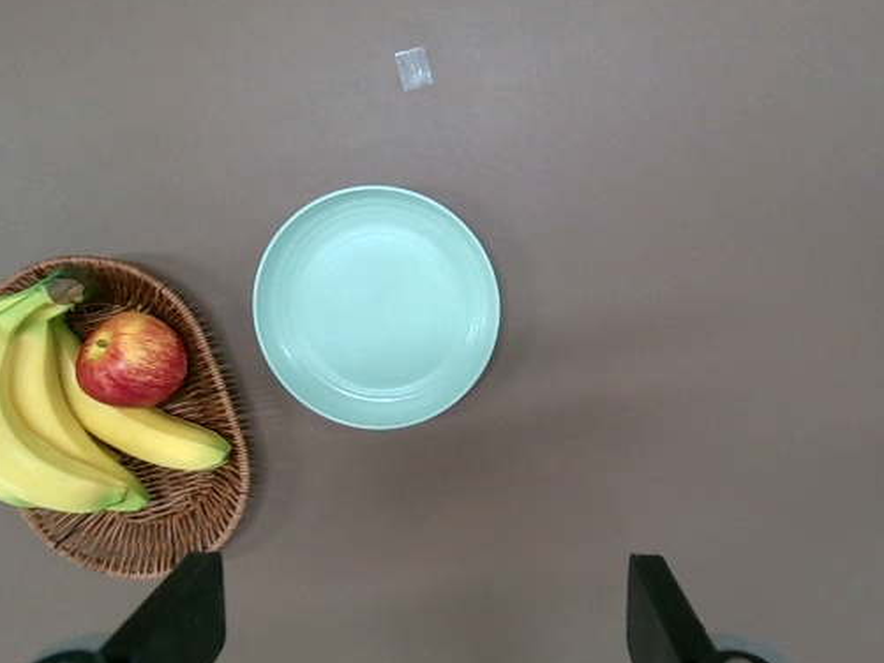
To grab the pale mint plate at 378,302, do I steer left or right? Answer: left
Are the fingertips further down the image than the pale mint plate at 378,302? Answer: yes
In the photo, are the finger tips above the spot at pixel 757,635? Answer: yes
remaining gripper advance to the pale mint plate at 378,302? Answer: around 0.40 m
